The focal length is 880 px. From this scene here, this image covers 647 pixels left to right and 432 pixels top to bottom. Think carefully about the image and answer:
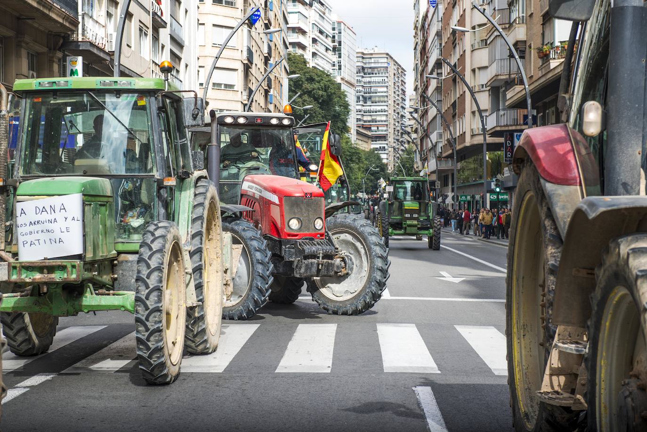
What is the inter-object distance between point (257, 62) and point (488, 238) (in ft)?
122

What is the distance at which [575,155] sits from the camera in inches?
149

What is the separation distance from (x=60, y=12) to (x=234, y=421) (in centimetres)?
2273

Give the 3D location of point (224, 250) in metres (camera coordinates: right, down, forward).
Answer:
(-1.05, 0.37, 9.27)

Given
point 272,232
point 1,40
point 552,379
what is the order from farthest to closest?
point 1,40 → point 272,232 → point 552,379

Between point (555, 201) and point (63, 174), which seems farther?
point (63, 174)

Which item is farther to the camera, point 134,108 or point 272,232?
point 272,232

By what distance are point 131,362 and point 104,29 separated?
2657 centimetres

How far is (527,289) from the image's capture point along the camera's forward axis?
463 centimetres

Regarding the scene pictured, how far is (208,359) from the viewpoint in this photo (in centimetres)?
790

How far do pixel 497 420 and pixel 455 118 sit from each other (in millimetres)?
68240

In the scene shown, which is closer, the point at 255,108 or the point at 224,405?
the point at 224,405

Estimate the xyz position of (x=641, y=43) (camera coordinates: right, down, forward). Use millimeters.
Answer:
(1224, -663, 3367)

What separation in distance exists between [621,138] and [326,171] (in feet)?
43.4

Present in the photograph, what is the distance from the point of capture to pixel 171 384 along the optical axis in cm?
670

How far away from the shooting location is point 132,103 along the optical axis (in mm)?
7281

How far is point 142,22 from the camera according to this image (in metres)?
38.6

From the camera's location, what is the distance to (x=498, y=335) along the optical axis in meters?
9.58

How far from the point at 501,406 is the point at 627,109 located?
3.05 meters

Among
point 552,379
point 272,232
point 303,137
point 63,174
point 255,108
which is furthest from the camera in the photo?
point 255,108

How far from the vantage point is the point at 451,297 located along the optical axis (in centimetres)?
1388

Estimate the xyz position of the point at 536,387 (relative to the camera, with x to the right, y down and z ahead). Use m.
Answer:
(1.08, 0.87, 4.45)

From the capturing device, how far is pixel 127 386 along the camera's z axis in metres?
6.64
